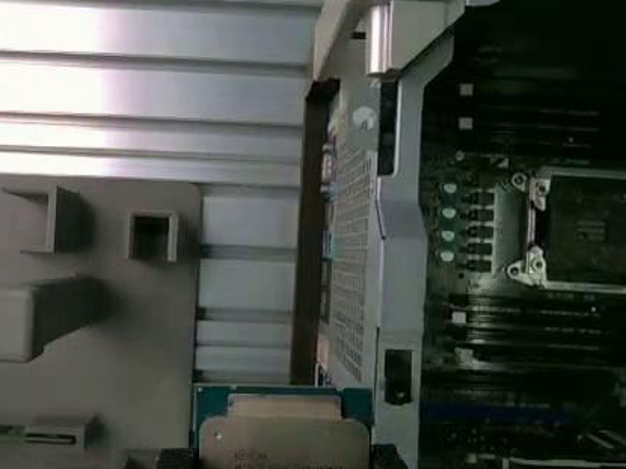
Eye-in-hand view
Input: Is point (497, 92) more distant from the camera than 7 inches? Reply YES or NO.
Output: YES
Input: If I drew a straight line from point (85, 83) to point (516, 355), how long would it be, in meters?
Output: 0.319
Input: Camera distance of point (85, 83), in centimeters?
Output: 37.2
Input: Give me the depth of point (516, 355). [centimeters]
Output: 38.0
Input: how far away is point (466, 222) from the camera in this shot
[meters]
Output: 0.378
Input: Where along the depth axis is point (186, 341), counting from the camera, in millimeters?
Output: 371
